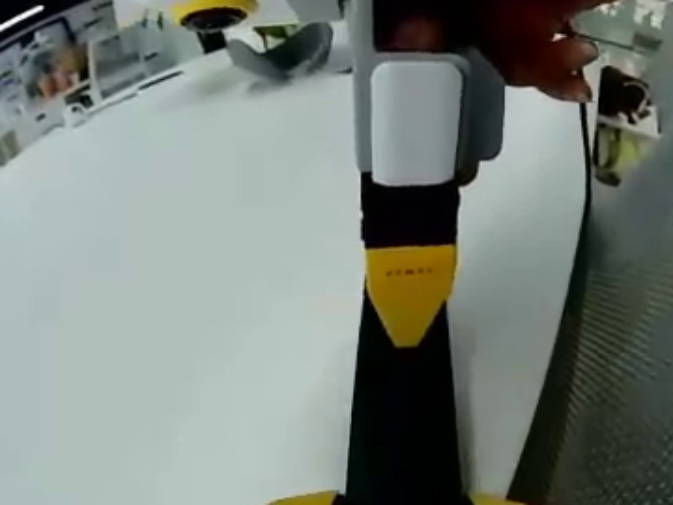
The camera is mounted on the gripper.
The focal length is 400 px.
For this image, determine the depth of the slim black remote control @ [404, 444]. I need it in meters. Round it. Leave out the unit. 0.11
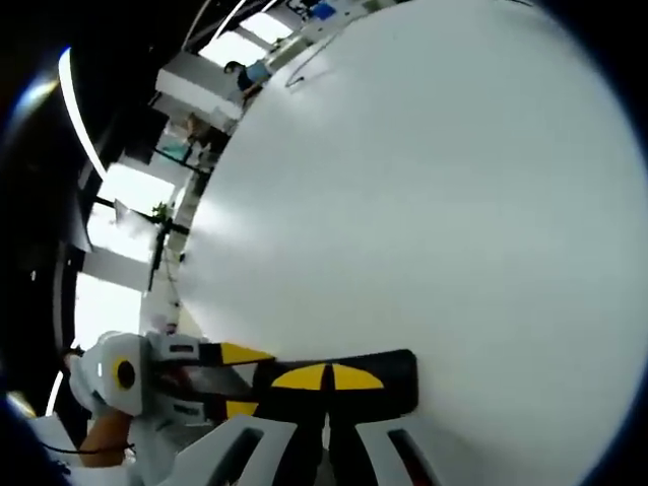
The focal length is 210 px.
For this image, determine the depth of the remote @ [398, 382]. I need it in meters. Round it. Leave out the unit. 0.09
